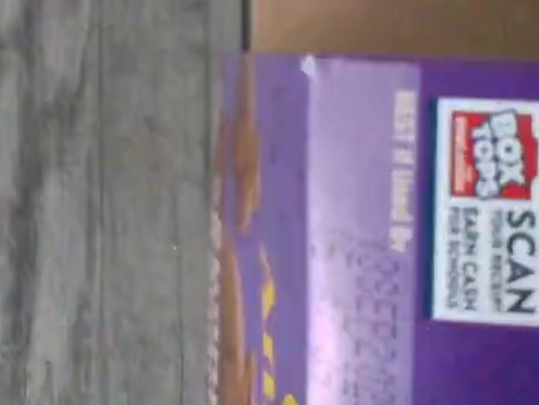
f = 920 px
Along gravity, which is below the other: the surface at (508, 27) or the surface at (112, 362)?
surface at (112, 362)
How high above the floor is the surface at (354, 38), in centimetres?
7.0
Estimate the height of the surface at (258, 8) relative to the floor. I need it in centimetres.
6.8
